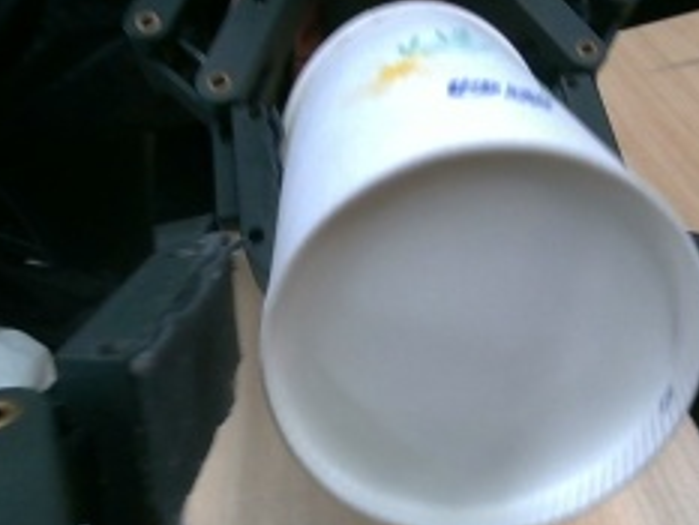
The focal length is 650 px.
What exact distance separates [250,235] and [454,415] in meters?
0.068

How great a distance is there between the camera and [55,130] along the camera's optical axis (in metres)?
0.343

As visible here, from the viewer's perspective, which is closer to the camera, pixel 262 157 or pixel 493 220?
pixel 493 220

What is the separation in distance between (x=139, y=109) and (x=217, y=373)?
0.277 metres

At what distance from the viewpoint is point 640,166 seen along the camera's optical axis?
1.198 feet

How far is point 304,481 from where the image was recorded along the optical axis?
0.277m

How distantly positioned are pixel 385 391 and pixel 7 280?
0.309 metres

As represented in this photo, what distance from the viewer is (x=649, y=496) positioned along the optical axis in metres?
0.232

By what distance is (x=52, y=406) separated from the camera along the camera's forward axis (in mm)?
67

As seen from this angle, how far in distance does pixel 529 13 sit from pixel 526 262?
0.101 m

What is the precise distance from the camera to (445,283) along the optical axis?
70 millimetres

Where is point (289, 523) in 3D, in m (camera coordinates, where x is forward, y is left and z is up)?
(0.266, 0.023, -0.104)

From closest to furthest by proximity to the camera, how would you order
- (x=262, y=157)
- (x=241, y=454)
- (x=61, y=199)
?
(x=262, y=157) → (x=241, y=454) → (x=61, y=199)

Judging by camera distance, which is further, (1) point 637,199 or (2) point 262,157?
(2) point 262,157

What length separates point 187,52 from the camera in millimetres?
149

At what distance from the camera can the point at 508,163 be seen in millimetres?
65

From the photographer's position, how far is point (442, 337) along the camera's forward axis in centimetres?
7.2

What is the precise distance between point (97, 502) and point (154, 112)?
0.289 m

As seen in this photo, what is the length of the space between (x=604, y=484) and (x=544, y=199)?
35 mm

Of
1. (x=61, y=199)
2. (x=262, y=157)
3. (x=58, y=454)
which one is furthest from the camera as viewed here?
(x=61, y=199)

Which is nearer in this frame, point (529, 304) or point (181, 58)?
point (529, 304)

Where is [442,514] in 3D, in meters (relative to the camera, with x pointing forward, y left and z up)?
(0.079, -0.011, -0.030)

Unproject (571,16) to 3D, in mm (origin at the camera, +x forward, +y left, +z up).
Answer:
(150, -53, 59)
